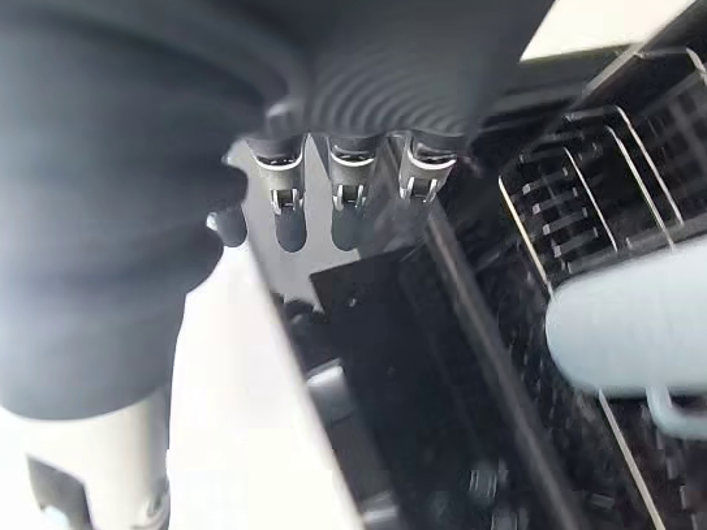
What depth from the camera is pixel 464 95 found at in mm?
85

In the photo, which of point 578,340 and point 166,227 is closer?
point 166,227

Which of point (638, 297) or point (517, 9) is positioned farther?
point (638, 297)

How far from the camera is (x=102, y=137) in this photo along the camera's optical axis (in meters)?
0.05

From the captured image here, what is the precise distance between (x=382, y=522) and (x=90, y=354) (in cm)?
18.6

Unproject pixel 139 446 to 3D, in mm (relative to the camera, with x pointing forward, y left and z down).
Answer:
(71, 40, 34)

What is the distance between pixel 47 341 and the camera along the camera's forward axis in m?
0.06

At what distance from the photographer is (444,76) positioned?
0.254 ft

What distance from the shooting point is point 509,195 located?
29.6cm

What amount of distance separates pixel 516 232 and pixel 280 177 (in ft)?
0.68

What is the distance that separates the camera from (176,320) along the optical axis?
6.9 cm

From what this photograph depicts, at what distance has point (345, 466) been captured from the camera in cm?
19.4

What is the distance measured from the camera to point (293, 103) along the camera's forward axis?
7.3 cm

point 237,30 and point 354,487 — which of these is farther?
point 354,487

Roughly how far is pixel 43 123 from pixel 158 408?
0.165 feet

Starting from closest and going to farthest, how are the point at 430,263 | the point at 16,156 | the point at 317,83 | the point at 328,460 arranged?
the point at 16,156, the point at 317,83, the point at 328,460, the point at 430,263

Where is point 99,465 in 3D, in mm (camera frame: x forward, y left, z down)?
(66, 45, 36)

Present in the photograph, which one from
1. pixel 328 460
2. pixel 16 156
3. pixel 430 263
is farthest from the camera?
pixel 430 263

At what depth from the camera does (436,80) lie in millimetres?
78

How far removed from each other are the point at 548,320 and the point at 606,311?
38 mm

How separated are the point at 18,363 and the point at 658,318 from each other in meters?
0.29

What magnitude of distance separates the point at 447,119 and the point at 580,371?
25.4 centimetres

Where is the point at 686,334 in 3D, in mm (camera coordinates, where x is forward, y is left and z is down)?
(231, -173, 37)
